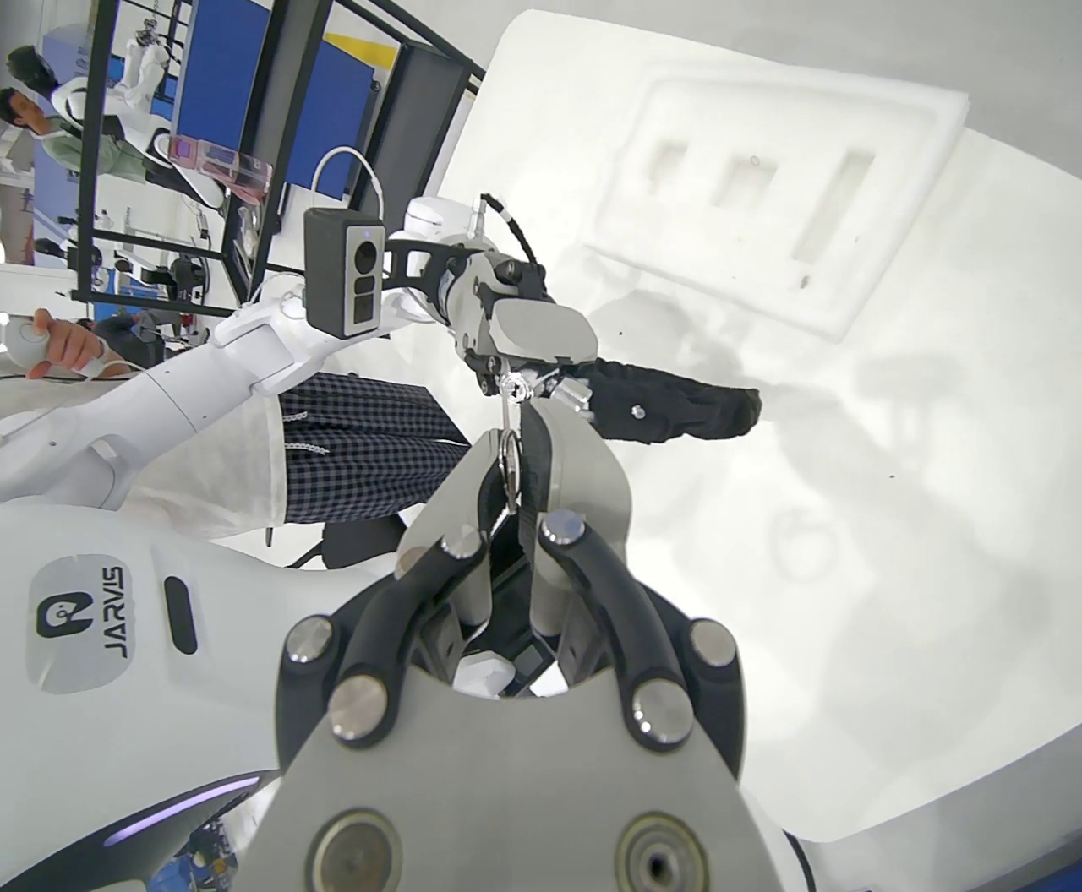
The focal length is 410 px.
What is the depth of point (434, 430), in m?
1.105
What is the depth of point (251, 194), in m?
0.960
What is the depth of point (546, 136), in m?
0.562
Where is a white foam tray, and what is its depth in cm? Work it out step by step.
Pixel: (779, 185)
Edges: (727, 300), (812, 70)
Size in the image = √((812 − 727)² + (300 − 70)²) = 245 px
True size ≈ 21.8 cm
Distance = focal length × true size / size in the image = 410 × 21.8 / 245 = 36.5 cm
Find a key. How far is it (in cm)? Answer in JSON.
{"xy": [511, 475], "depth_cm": 11.9}
